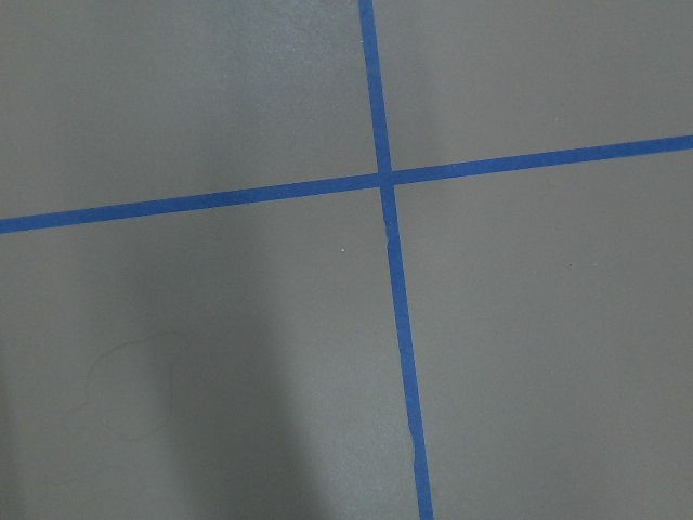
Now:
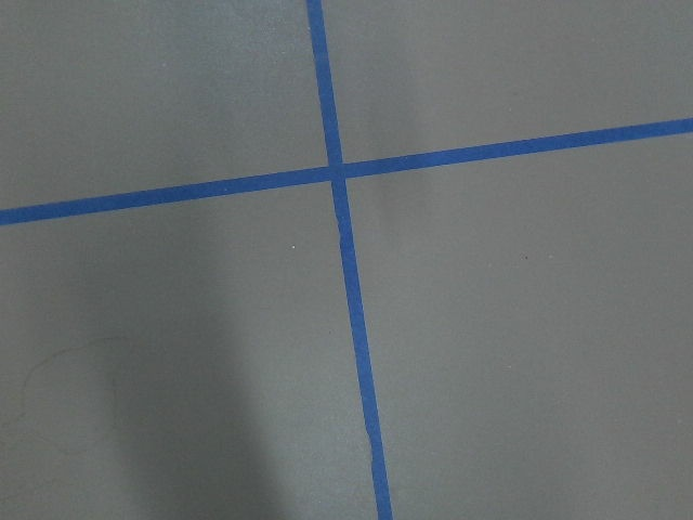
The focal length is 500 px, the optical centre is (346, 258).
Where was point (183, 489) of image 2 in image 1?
[233, 479]
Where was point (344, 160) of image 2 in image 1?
[393, 168]
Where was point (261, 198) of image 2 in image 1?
[313, 203]
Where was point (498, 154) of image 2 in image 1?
[544, 163]
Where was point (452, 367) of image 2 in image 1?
[494, 371]
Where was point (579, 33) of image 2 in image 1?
[627, 44]
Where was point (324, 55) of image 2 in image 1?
[376, 67]
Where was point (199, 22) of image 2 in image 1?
[258, 35]
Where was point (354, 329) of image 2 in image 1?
[399, 331]
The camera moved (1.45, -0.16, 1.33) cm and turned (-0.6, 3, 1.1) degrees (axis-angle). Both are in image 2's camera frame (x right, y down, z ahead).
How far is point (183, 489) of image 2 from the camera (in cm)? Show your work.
Same point in image 1: (233, 479)
Lens distortion: small
Without the rotation = (233, 479) rotated by (0.6, -3, -1.1) degrees = (210, 478)
Disparity in x = 210 - 183 = 27 px
Pixels from centre = 210 - 346 = -136 px
Depth = (focal length × move right - pixels from centre × move ahead) / disparity = (500 × 1.45 - (-136) × 1.33) / 27 = (725 - (-180.88)) / 27 = 905.88 / 27 = 33.6 cm
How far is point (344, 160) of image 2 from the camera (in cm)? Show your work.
Same point in image 1: (393, 168)
Lens distortion: small
Without the rotation = (393, 168) rotated by (0.6, -3, -1.1) degrees = (365, 162)
Disparity in x = 365 - 344 = 21 px
Pixels from centre = 365 - 346 = 19 px
Depth = (focal length × move right - pixels from centre × move ahead) / disparity = (500 × 1.45 - 19 × 1.33) / 21 = (725 - 25.27) / 21 = 699.73 / 21 = 33.3 cm
